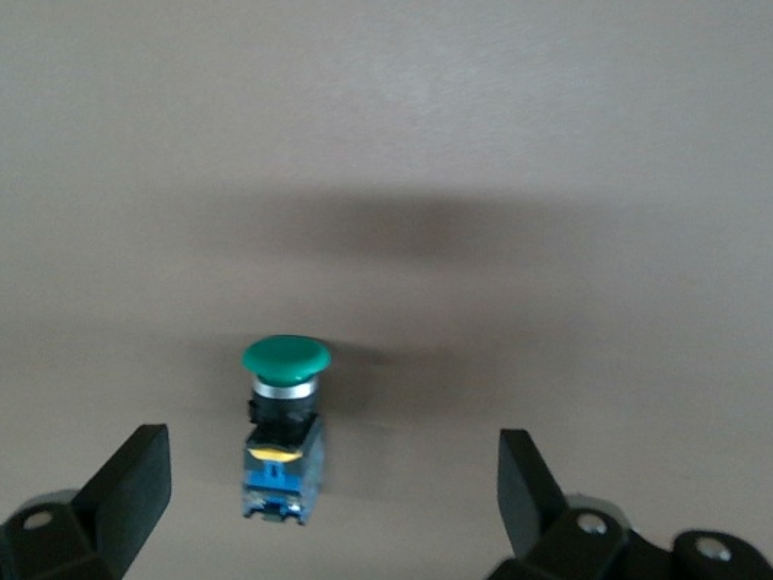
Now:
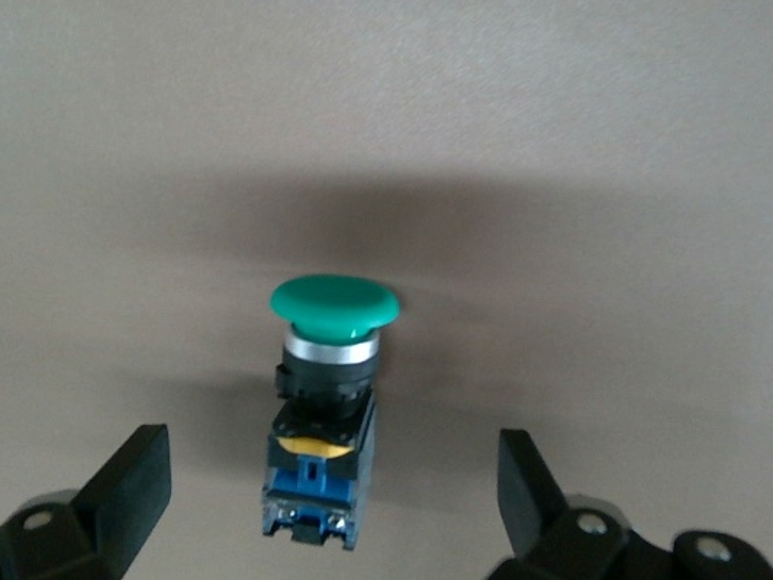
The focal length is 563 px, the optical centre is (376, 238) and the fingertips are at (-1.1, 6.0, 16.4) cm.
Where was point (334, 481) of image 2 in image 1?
[289, 477]
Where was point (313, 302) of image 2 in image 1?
[271, 359]
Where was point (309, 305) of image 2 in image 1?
[268, 361]
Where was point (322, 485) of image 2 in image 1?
[281, 480]
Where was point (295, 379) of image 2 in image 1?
[260, 410]
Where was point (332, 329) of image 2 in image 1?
[283, 377]
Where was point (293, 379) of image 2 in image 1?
[259, 410]
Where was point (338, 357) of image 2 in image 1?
[288, 394]
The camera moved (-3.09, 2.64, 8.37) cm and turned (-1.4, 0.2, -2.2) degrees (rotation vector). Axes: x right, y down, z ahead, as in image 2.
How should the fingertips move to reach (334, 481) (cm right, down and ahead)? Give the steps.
Match in image 1: (289, 477)
Lens distortion: small
With the camera's turn undone = (289, 477) rotated by (1.4, -0.2, 2.2) degrees = (279, 458)
Parallax in x = 279 - 334 = -55 px
Pixels from centre = 279 - 376 = -97 px
Depth = (focal length * move right - pixels from centre * move ahead) / parallax = (563 * (-3.09) - (-97) * 8.37) / (-55) = (-1739.67 - (-811.89)) / (-55) = -927.78 / (-55) = 16.9 cm
Right of the camera = (x - centre x) * depth / focal length = (334 - 376) * 16.9 / 563 = -1.3 cm
Down from the camera = (y - centre y) * depth / focal length = (481 - 238) * 16.9 / 563 = 7.3 cm
Offset = (right, down, depth) - fingertips = (-1.3, 7.3, 16.9) - (-1.1, 6.0, 16.4) = (-0.2, 1.3, 0.5) cm
Between the fingers? maybe
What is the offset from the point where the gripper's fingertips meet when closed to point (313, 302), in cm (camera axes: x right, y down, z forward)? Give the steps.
Match in image 1: (271, 359)
Lens distortion: small
With the camera's turn undone = (271, 359) rotated by (1.4, -0.2, 2.2) degrees = (265, 341)
Parallax in x = 265 - 313 = -48 px
Pixels from centre = 265 - 376 = -111 px
Depth = (focal length * move right - pixels from centre * move ahead) / parallax = (563 * (-3.09) - (-111) * 8.37) / (-48) = (-1739.67 - (-929.07)) / (-48) = -810.6 / (-48) = 16.9 cm
Right of the camera = (x - centre x) * depth / focal length = (313 - 376) * 16.9 / 563 = -1.9 cm
Down from the camera = (y - centre y) * depth / focal length = (302 - 238) * 16.9 / 563 = 1.9 cm
Offset = (right, down, depth) - fingertips = (-1.9, 1.9, 16.9) - (-1.1, 6.0, 16.4) = (-0.8, -4.1, 0.5) cm
Between the fingers? no
